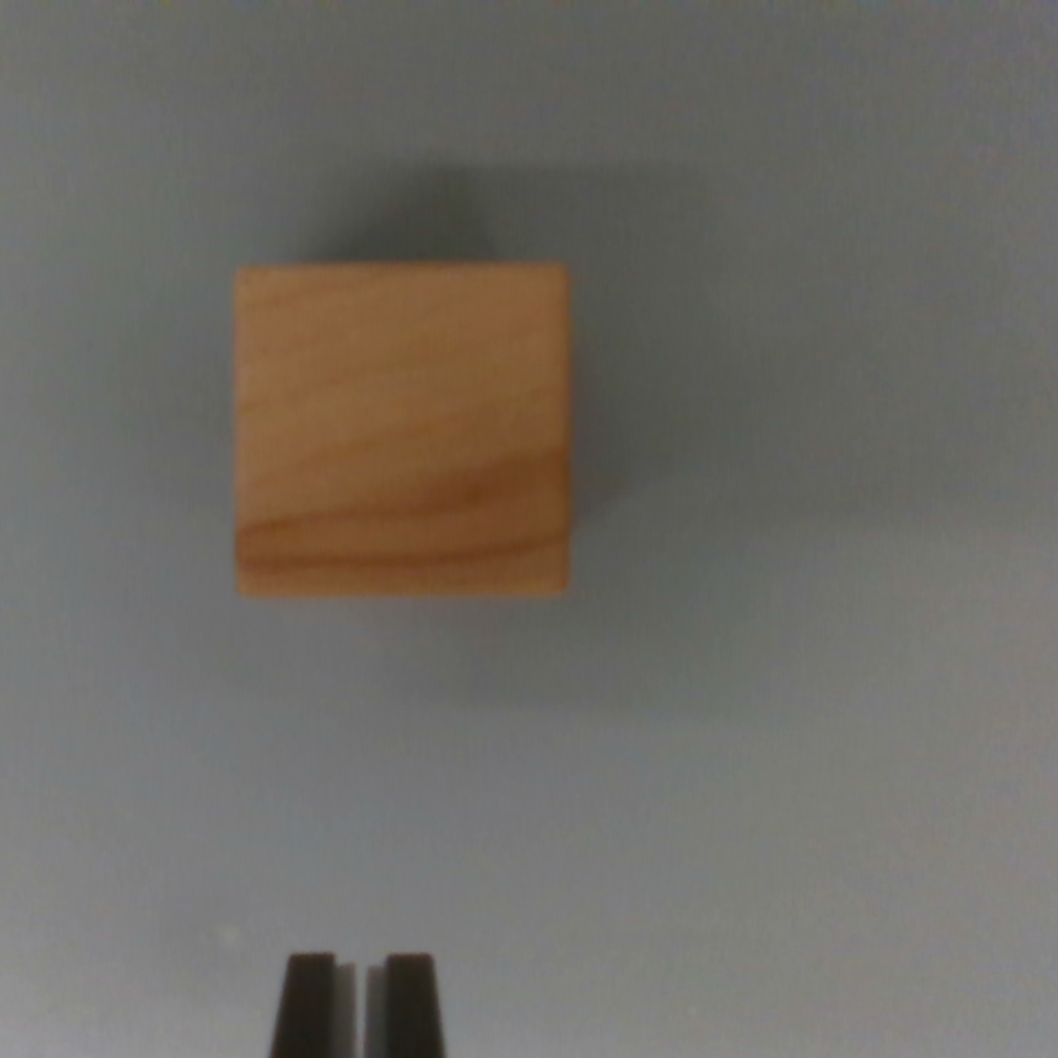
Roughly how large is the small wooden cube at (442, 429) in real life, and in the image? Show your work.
Physical size ~ 4.4 cm
Opposite edges: (236, 429), (569, 429)
Size in pixels = 569 - 236 = 333 px
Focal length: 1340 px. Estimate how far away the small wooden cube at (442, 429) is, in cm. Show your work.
Distance from the camera = focal length * physical size / size in pixels = 1340 * 4.4 / 333 = 17.7 cm
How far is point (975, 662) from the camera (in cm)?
22.1
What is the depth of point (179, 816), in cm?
22.1
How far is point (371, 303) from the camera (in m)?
0.175
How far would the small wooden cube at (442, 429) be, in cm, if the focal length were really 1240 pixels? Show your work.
Distance from the camera = focal length * physical size / size in pixels = 1240 * 4.4 / 333 = 16.4 cm
